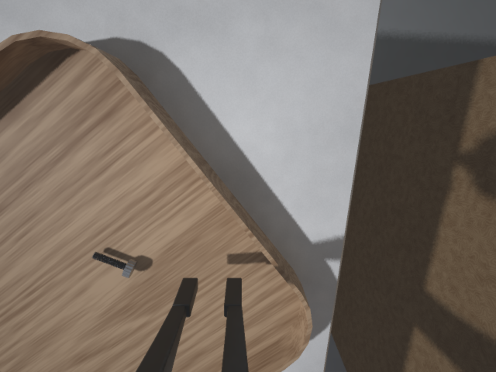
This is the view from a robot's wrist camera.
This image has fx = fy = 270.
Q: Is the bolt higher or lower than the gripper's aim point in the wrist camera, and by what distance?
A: Moving 4 millimetres up aligns it.
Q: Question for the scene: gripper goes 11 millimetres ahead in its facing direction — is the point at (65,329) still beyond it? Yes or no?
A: yes
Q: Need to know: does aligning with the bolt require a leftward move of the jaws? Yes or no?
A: yes
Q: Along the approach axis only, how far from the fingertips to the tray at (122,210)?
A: I'd say 25 millimetres.
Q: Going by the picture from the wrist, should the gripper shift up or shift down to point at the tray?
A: Up, as the camera sees it.
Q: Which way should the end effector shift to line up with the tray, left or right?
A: Looks like left.
